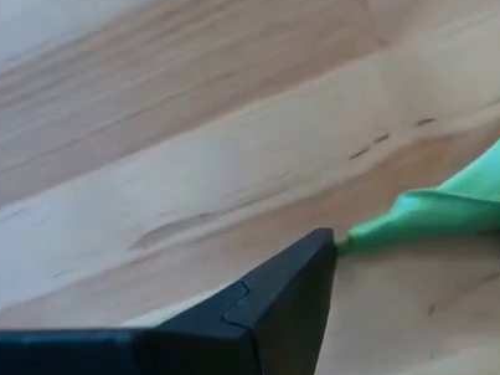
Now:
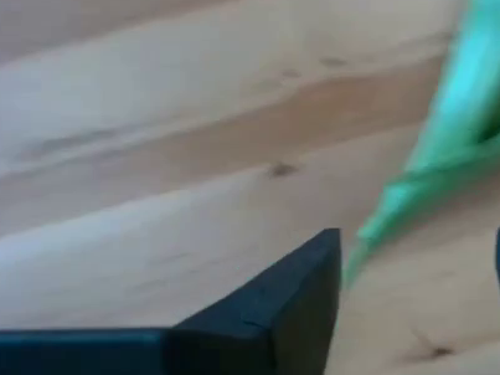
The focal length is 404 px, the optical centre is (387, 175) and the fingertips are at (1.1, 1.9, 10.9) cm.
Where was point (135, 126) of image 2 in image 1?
[234, 205]
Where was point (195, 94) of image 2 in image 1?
[289, 168]
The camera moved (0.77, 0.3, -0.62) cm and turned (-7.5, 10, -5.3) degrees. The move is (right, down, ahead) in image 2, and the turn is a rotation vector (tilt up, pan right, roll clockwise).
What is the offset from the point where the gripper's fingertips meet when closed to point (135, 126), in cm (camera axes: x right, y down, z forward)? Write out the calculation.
Same point in image 1: (234, 205)
Lens distortion: small, but the parallax is too slight for a reliable depth
Depth ≈ 11.4 cm
Right of the camera = (x - centre x) * depth / focal length = (135 - 387) * 11.4 / 404 = -7.1 cm
Down from the camera = (y - centre y) * depth / focal length = (126 - 175) * 11.4 / 404 = -1.4 cm
Offset = (right, down, depth) - fingertips = (-7.1, -1.4, 11.4) - (1.1, 1.9, 10.9) = (-8.2, -3.3, 0.5) cm
Would the fingertips close on that exact spot? no
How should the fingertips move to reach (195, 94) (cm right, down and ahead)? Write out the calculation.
Same point in image 1: (289, 168)
Lens distortion: small, but the parallax is too slight for a reliable depth
Depth ≈ 11.3 cm
Right of the camera = (x - centre x) * depth / focal length = (195 - 387) * 11.3 / 404 = -5.4 cm
Down from the camera = (y - centre y) * depth / focal length = (94 - 175) * 11.3 / 404 = -2.3 cm
Offset = (right, down, depth) - fingertips = (-5.4, -2.3, 11.3) - (1.1, 1.9, 10.9) = (-6.5, -4.2, 0.4) cm
Would the fingertips close on that exact spot? no
